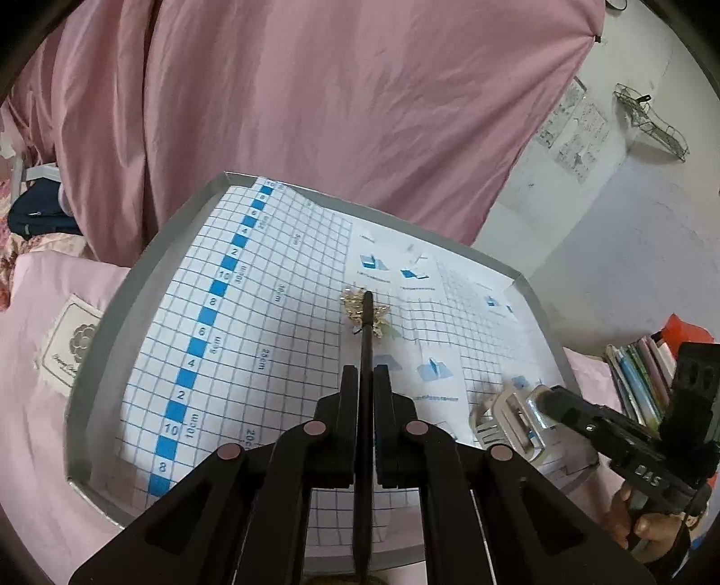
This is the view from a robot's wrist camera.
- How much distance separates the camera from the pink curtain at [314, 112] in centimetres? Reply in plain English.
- It's roughly 48.3 cm from the lens.
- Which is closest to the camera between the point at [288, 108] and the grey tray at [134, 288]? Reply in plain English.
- The grey tray at [134, 288] is nearer.
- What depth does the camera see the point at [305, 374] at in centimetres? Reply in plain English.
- Maybe 14.8 cm.
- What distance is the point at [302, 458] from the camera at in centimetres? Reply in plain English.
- It's 6.2 cm away.
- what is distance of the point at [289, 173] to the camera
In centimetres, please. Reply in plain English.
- Around 59.3 cm.
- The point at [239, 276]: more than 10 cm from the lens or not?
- Yes
